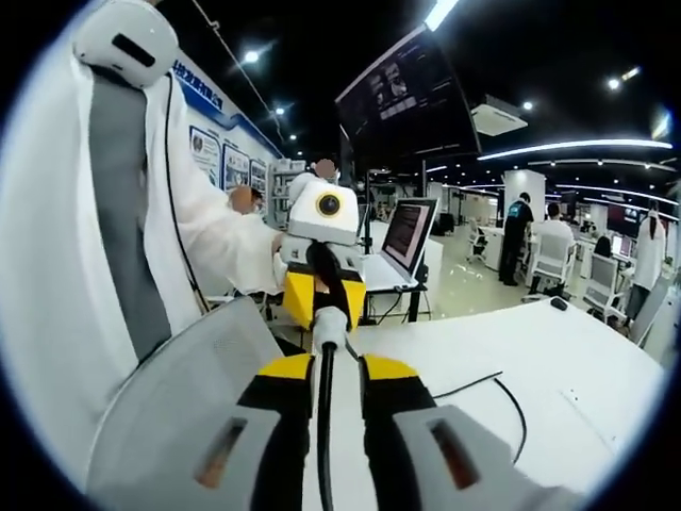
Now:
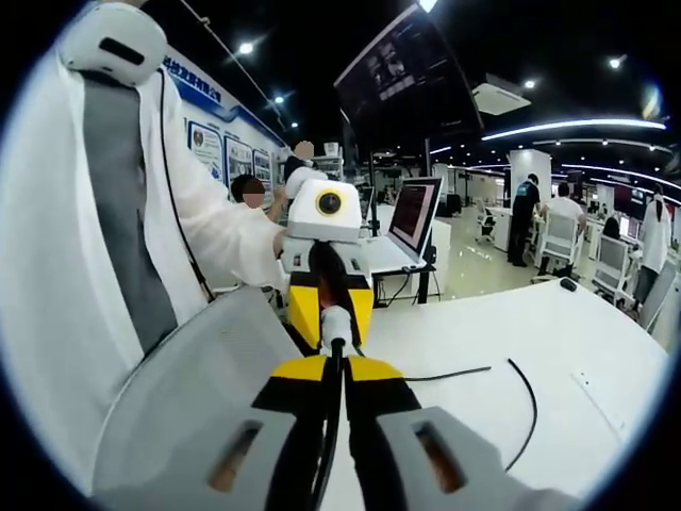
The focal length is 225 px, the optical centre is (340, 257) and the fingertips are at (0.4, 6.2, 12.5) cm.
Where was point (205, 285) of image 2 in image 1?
[200, 296]
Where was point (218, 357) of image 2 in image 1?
[210, 367]
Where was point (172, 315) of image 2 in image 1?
[167, 325]
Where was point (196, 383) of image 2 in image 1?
[187, 392]
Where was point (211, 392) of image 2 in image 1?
[201, 400]
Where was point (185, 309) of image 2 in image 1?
[180, 319]
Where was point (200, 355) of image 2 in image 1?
[192, 363]
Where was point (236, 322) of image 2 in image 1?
[228, 332]
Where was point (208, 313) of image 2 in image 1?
[201, 324]
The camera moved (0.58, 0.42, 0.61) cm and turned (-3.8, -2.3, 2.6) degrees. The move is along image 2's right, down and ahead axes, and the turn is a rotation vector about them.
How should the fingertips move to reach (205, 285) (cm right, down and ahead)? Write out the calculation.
Match in image 1: (200, 296)
Lens distortion: too large to triangulate
Depth by eye ≈ 27.6 cm
Right of the camera ≈ -19.1 cm
Down from the camera ≈ 4.1 cm
Offset = (right, down, depth) - fingertips = (-19.1, 4.1, 27.6) - (0.4, 6.2, 12.5) = (-19.5, -2.1, 15.1) cm
Is that point where the fingertips would close? no
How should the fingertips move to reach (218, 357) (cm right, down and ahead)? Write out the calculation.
Match in image 1: (210, 367)
Lens distortion: too large to triangulate
Depth by eye ≈ 23.8 cm
Right of the camera ≈ -15.7 cm
Down from the camera ≈ 12.9 cm
Offset = (right, down, depth) - fingertips = (-15.7, 12.9, 23.8) - (0.4, 6.2, 12.5) = (-16.1, 6.7, 11.3) cm
Is that point where the fingertips would close? no
